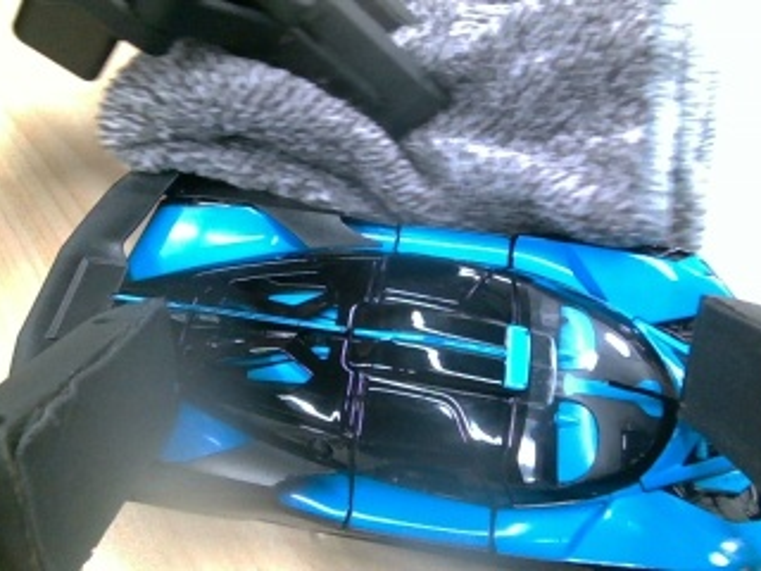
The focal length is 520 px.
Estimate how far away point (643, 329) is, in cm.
10.3
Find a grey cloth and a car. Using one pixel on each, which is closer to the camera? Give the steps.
Grey cloth: at (562, 151), depth ≈ 11.2 cm
Car: at (429, 374), depth ≈ 8.8 cm
Comparison: 8.8 < 11.2
Closer: car
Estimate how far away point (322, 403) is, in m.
0.090
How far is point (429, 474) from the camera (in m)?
0.088
